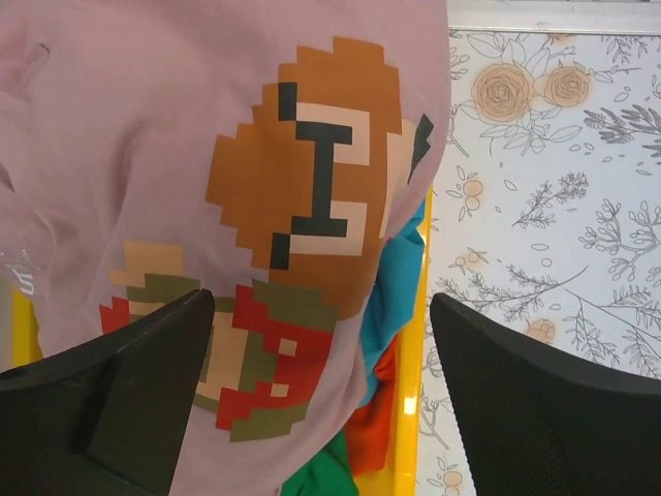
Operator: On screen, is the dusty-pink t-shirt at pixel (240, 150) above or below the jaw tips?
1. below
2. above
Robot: 2
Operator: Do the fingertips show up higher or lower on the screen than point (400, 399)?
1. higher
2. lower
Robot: 1
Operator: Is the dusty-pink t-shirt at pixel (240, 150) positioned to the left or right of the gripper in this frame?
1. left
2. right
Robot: 1
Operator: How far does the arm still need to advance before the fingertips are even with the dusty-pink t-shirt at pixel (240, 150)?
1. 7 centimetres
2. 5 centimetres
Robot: 2
